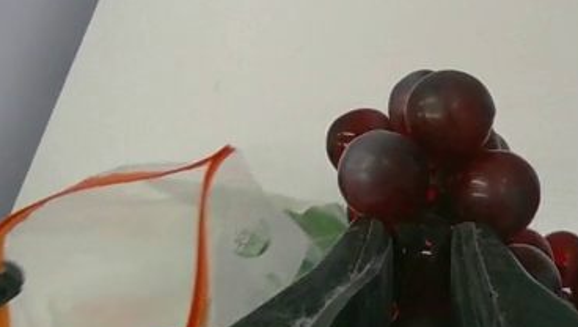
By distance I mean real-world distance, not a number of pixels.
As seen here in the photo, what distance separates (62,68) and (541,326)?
3.089 ft

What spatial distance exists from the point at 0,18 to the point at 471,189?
85.9cm

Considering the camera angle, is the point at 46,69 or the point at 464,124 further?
the point at 46,69

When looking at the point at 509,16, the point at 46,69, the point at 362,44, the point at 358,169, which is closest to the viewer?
the point at 358,169

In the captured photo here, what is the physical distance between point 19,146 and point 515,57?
64.5 cm

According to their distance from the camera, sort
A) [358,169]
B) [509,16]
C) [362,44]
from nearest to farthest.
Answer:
[358,169]
[509,16]
[362,44]

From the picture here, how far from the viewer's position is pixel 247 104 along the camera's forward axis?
70.8cm

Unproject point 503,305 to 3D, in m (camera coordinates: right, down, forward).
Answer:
(0.028, 0.019, 0.086)

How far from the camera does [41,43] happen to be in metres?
0.937

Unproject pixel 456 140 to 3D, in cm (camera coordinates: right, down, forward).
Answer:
(3.8, -0.5, 14.9)

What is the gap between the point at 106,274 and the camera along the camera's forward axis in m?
0.448

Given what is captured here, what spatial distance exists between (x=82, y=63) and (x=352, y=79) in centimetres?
41.3

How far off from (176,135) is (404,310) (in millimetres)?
640

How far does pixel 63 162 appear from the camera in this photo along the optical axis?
85.3 centimetres

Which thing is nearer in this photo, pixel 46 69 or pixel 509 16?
pixel 509 16

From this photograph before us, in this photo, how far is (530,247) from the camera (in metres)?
0.152

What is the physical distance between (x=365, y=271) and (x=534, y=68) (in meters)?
0.467

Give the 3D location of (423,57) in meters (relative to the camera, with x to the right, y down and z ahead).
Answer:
(0.121, -0.095, 0.594)

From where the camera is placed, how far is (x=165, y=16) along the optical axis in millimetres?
840

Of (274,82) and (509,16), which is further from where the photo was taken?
(274,82)

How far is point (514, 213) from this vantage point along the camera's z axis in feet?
0.478

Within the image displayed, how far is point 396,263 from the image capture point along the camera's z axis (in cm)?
13.7

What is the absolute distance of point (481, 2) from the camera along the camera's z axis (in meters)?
0.577
